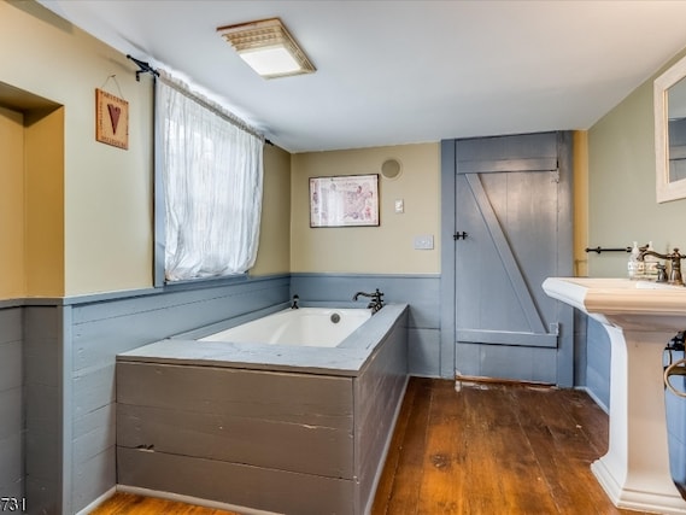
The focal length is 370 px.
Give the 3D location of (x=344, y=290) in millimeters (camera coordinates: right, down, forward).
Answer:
(12, 302, 3453)

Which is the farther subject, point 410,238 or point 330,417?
point 410,238

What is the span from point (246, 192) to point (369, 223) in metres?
1.16

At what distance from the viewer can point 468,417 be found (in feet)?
8.09

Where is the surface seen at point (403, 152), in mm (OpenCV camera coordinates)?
(536, -932, 3299)

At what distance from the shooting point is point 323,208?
3.50 metres

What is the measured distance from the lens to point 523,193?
305cm

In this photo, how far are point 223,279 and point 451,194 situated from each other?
6.48 ft

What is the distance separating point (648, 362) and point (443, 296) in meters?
1.69

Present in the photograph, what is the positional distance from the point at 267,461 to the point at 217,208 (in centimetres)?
154

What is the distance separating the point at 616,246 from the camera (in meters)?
2.44

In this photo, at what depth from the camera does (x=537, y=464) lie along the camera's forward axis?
1907mm

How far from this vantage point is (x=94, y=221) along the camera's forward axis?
1.66 metres

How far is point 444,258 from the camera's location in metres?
3.20

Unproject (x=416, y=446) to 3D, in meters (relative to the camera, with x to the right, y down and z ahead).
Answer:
(0.42, 1.08, 2.11)

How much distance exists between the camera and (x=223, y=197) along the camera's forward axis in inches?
97.3

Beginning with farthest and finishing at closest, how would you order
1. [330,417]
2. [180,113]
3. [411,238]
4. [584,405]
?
[411,238]
[584,405]
[180,113]
[330,417]

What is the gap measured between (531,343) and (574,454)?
112 cm

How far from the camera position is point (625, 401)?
1625mm

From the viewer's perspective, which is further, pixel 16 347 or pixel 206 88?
pixel 206 88

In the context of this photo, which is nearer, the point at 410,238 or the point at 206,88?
the point at 206,88

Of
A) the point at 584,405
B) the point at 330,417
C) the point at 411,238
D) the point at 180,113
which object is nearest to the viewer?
the point at 330,417

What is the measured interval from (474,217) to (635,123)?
4.03ft
